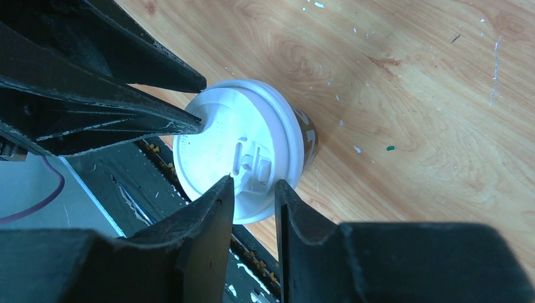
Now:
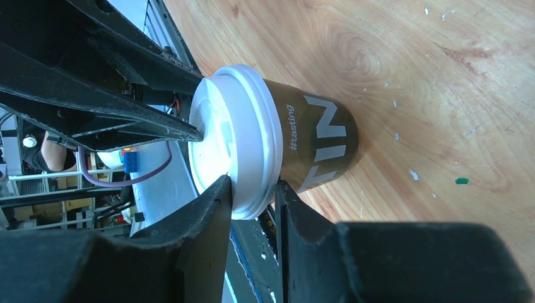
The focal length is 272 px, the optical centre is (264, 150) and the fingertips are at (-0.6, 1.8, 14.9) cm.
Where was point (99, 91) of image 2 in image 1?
[103, 80]
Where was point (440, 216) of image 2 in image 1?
[379, 175]
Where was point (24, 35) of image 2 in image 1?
out of view
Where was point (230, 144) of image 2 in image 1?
[244, 143]
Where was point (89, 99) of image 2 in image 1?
[93, 90]
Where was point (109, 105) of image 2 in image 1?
[117, 97]
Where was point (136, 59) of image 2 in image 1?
[117, 47]
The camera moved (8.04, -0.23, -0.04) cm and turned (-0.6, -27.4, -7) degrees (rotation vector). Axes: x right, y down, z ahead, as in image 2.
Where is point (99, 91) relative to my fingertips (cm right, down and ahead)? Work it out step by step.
Match in image 1: (103, 80)
Lens distortion: small
Corrected for the turn = (103, 80) rotated by (0.6, 27.4, 7) degrees = (256, 77)
Parallax in x = 256 - 99 = 157 px
Pixels from centre = 256 - 264 = -8 px
Depth = (focal length * move right - pixels from centre * move ahead) / parallax = (272 * 8.04 - (-8) * (-0.04)) / 157 = (2186.88 - 0.32) / 157 = 2186.56 / 157 = 13.9 cm
Right of the camera = (x - centre x) * depth / focal length = (99 - 264) * 13.9 / 272 = -8.4 cm
Down from the camera = (y - centre y) * depth / focal length = (91 - 150) * 13.9 / 272 = -3.0 cm
From the fingertips = (right, down, depth) - fingertips = (-8.4, -3.0, 13.9) - (-0.6, 1.8, 14.9) = (-7.8, -4.8, -1.0) cm
Is that point where the fingertips would close? no
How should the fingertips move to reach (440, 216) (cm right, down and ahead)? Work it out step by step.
Match in image 1: (379, 175)
Lens distortion: small
Corrected for the turn = (379, 175) rotated by (0.6, 27.4, 7) degrees = (584, 213)
Parallax in x = 584 - 440 = 144 px
Pixels from centre = 584 - 264 = 320 px
Depth = (focal length * move right - pixels from centre * move ahead) / parallax = (272 * 8.04 - 320 * (-0.04)) / 144 = (2186.88 - (-12.8)) / 144 = 2199.68 / 144 = 15.3 cm
Right of the camera = (x - centre x) * depth / focal length = (440 - 264) * 15.3 / 272 = 9.9 cm
Down from the camera = (y - centre y) * depth / focal length = (216 - 150) * 15.3 / 272 = 3.7 cm
From the fingertips = (right, down, depth) - fingertips = (9.9, 3.7, 15.3) - (-0.6, 1.8, 14.9) = (10.5, 1.9, 0.4) cm
Is that point where the fingertips would close? no
